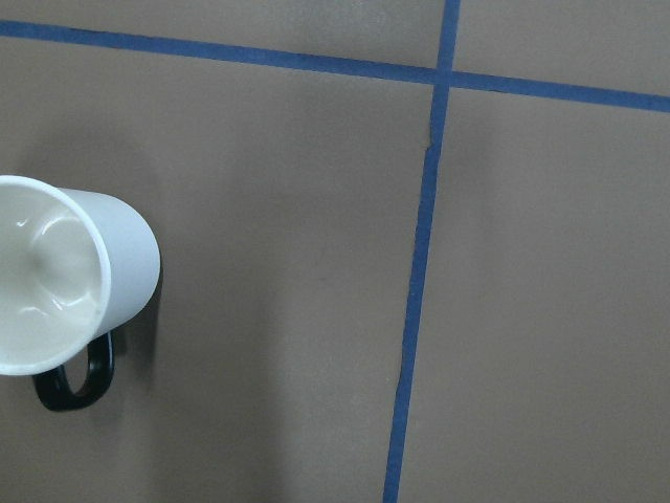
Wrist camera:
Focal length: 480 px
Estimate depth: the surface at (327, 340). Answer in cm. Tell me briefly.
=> Close to 32.3 centimeters.
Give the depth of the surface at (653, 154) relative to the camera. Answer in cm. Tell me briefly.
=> 31.6 centimeters, roughly.
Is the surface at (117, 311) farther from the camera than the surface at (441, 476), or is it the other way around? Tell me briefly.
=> Farther: the surface at (441, 476)
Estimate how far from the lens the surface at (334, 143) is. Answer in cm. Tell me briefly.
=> It's about 31.3 centimeters away.
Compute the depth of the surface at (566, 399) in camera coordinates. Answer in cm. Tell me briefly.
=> Around 32.9 centimeters.
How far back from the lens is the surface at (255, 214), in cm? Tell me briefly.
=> Roughly 31.6 centimeters.
